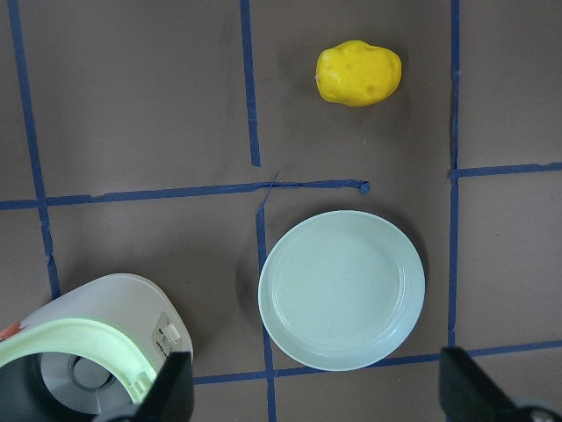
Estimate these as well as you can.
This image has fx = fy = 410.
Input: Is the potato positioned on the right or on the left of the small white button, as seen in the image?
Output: Right
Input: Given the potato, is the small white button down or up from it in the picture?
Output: Down
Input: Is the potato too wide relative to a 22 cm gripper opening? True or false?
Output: False
